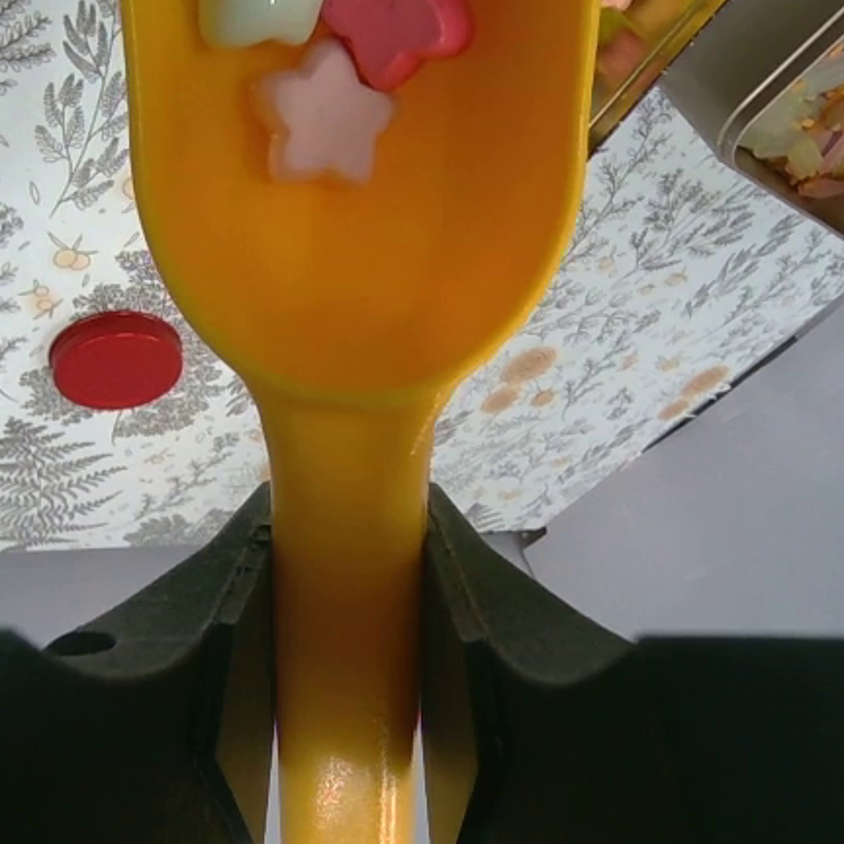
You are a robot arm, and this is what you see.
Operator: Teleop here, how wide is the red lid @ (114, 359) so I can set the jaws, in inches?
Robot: 2.4 in
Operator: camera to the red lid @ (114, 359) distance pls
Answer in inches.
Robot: 14.6 in
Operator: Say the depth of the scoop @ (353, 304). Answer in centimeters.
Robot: 10.4 cm
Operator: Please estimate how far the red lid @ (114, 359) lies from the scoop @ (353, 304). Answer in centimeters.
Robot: 29.2 cm
